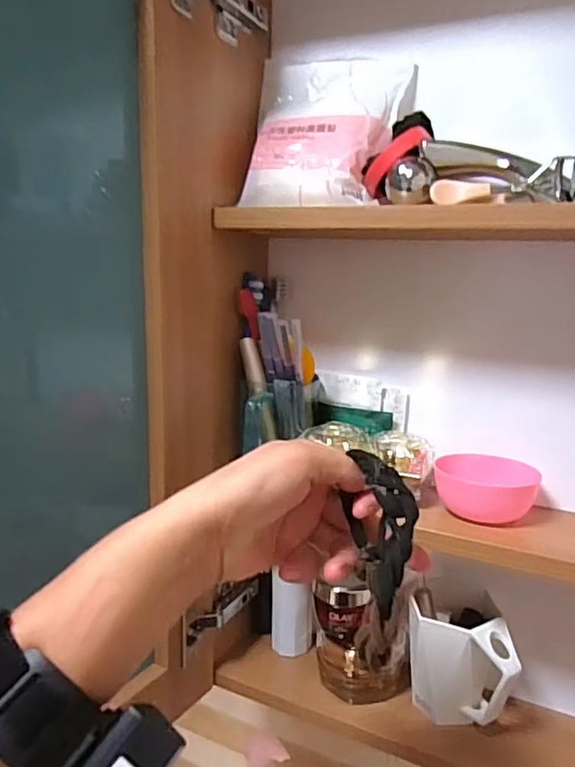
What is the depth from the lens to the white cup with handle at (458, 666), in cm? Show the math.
Edges: (486, 595), (486, 726)
Real size across the line of sight: about 11.9 cm
Size in pixels = 726 - 595 = 131 px
Focal length: about 570 px
Depth = focal length * real size / size in pixels = 570 * 11.9 / 131 = 51.8 cm
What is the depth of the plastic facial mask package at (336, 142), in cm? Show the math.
Edges: (259, 106), (415, 106)
Real size across the line of sight: about 13.4 cm
Size in pixels = 415 - 259 = 156 px
Depth = focal length * real size / size in pixels = 570 * 13.4 / 156 = 49.0 cm
